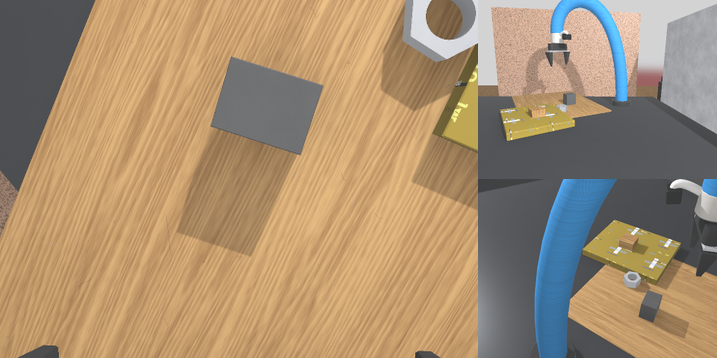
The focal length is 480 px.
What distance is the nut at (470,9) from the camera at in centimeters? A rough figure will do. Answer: 24
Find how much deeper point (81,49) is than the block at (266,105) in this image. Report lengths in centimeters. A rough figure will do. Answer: 6
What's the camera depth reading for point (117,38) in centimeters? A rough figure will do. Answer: 28
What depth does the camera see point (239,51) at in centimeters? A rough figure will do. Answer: 27
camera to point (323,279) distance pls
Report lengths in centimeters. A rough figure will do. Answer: 29
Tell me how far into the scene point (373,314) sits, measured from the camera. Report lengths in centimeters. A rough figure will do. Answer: 29
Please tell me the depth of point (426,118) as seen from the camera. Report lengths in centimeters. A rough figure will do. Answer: 27
